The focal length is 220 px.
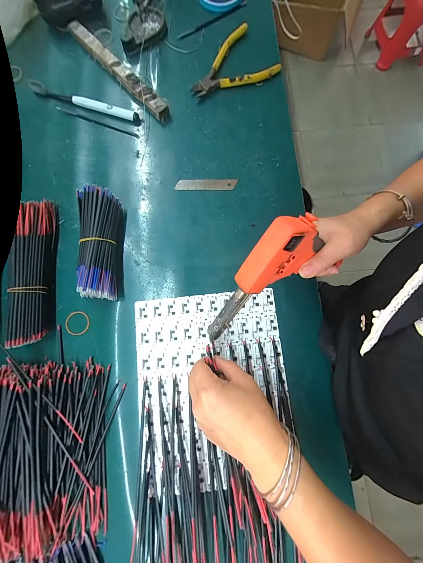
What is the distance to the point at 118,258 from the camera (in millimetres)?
320

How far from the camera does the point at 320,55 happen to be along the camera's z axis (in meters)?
1.385

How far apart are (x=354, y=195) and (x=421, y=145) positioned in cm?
48.2

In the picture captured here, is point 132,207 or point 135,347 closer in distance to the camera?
point 135,347

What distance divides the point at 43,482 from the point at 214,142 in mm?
511

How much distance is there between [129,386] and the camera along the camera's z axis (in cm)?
30.1

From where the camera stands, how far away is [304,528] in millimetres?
184

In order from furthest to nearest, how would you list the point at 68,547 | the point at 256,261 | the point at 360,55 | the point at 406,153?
1. the point at 360,55
2. the point at 406,153
3. the point at 68,547
4. the point at 256,261

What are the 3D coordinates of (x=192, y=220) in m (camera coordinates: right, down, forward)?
(-0.029, -0.093, 0.340)

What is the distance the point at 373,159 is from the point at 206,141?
4.169 ft

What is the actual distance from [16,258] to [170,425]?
0.977 feet

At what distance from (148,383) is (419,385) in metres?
0.279

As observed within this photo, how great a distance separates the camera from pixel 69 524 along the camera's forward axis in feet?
0.881

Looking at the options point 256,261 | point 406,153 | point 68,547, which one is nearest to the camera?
point 256,261

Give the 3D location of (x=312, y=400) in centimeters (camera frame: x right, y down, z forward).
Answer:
(13.5, 16.0, 29.9)

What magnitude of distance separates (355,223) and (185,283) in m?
0.223

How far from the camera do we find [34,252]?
306mm

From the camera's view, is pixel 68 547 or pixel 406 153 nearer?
pixel 68 547

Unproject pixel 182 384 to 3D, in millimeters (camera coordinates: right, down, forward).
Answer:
(-39, 139, 300)

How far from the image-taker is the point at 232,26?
14.88 inches

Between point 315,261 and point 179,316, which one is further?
point 179,316

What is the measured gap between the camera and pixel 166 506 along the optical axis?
27.6 centimetres

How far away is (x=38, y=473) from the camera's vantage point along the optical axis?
26.4 cm
